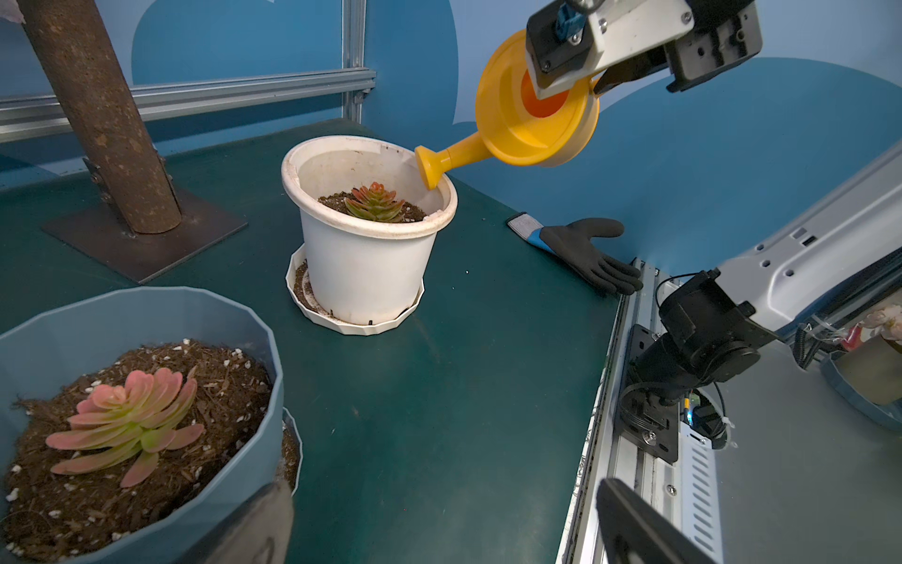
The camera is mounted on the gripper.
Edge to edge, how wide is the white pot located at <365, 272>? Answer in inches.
approx. 6.0 in
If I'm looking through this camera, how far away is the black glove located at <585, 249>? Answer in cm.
approx. 53.8 cm
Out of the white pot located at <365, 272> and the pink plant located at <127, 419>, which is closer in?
the pink plant
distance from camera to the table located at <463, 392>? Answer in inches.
approx. 13.5 in
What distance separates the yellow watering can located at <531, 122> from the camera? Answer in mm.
approx. 262 mm
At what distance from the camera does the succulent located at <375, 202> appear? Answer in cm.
approx. 31.4 cm
